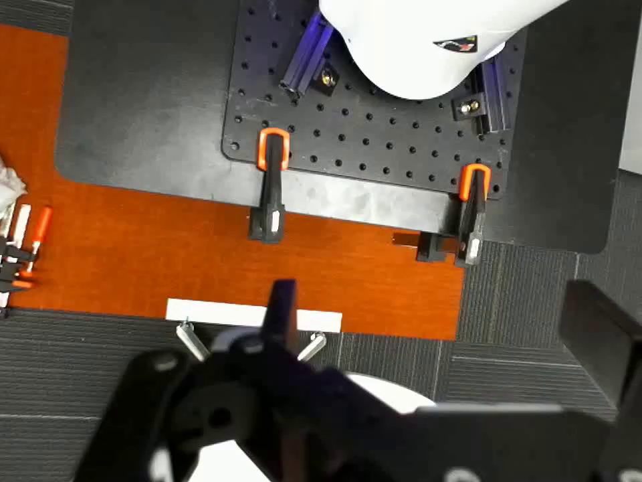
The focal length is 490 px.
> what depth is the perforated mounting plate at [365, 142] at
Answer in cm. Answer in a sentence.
From the lens, the perforated mounting plate at [365, 142] is about 47.5 cm away.
